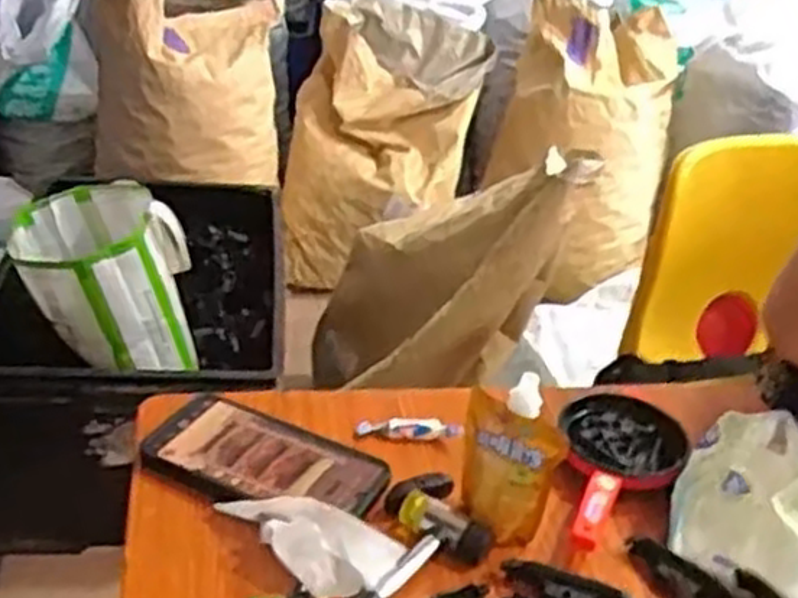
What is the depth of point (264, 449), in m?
0.67
